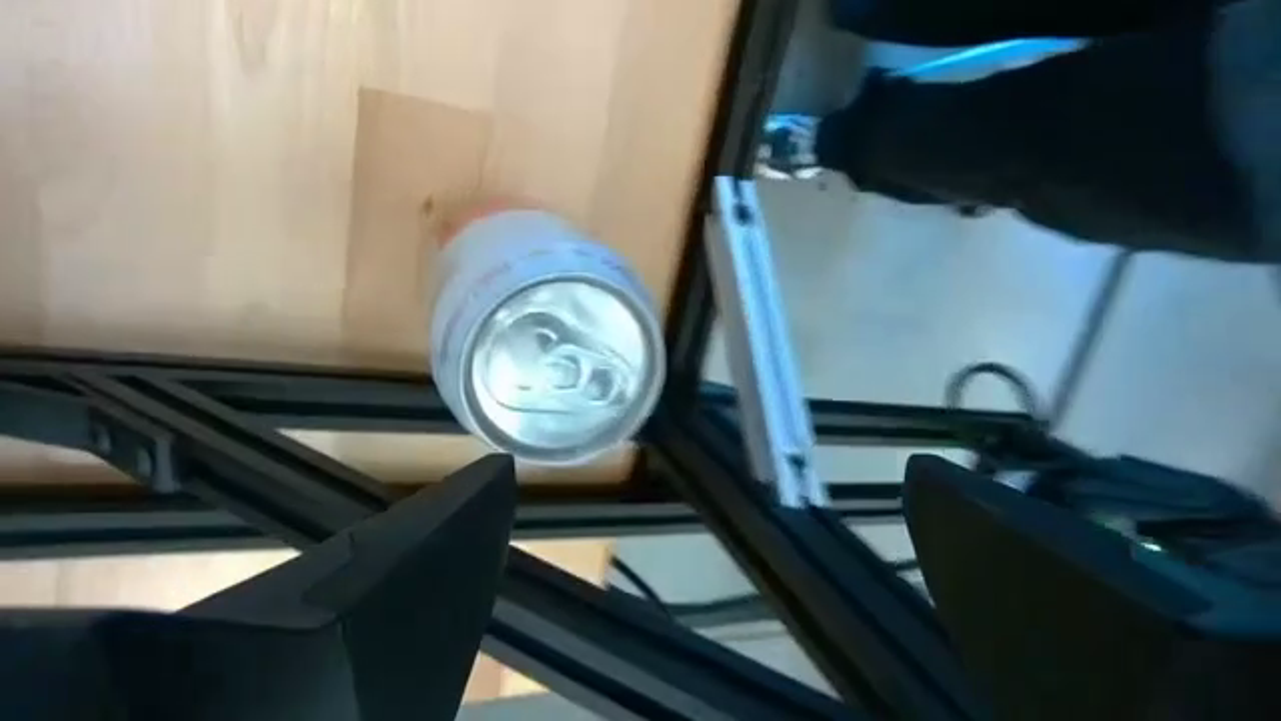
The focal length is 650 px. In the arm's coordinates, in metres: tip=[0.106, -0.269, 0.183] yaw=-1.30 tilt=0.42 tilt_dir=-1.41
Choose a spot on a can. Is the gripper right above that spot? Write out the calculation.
Can: pixel (549, 361)
Spot straight below the gripper: (546, 317)
Offset right in the picture ≈ 0.000 m
Offset up in the picture ≈ -0.012 m
Picture right, in the arm's axes = (cos(yaw), sin(yaw)) = (cos(-1.30), sin(-1.30)) = (0.267, -0.964)
Picture up, in the arm's axes = (-sin(yaw), cos(yaw)) = (0.964, 0.267)
Move = offset right · picture right + offset up · picture up = 0.000 · (0.267, -0.964) + (-0.012) · (0.964, 0.267) = (-0.012, -0.003) m
Goal = tip + move = (0.106, -0.269) + (-0.012, -0.003) = (0.094, -0.272) m
Length of the move = √((-0.012)² + (-0.003)²) = 0.012 m
Lined up (within 0.02 m)? 0.012 < 0.02, so yes
